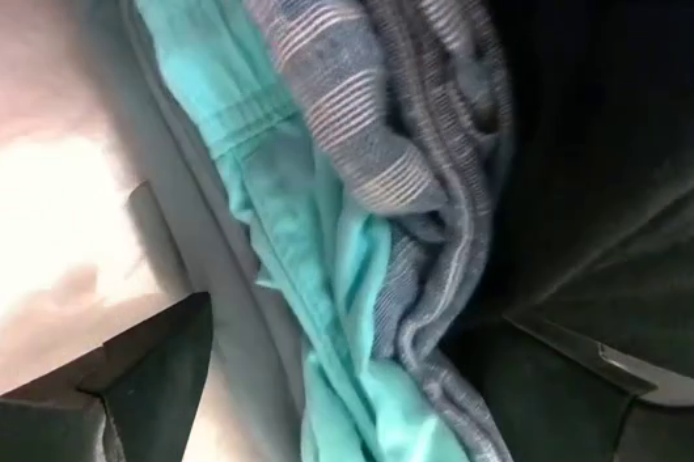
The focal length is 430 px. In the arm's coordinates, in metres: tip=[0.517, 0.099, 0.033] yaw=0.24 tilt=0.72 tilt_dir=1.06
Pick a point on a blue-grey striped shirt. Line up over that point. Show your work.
Blue-grey striped shirt: at (347, 110)
Where the gripper would land: (334, 313)
Gap right in the image ≈ -0.020 m, ignoring height (the point only appears right of the landing spot because of the viewpoint)
Gap up in the image ≈ 0.038 m
Image right, in the arm's axes = (cos(yaw), sin(yaw)) = (cos(0.24), sin(0.24)) = (0.971, 0.238)
Image up, in the arm's axes = (-sin(yaw), cos(yaw)) = (-0.238, 0.971)
Move = gap right · image right + gap up · image up = -0.020 · (0.971, 0.238) + 0.038 · (-0.238, 0.971) = (-0.028, 0.032) m
Target = tip + move = (0.517, 0.099) + (-0.028, 0.032) = (0.489, 0.131) m
Length of the move = √((-0.028)² + 0.032²) = 0.043 m
Lined up to begin with (within 0.02 m)? 0.043 ≥ 0.02, so no
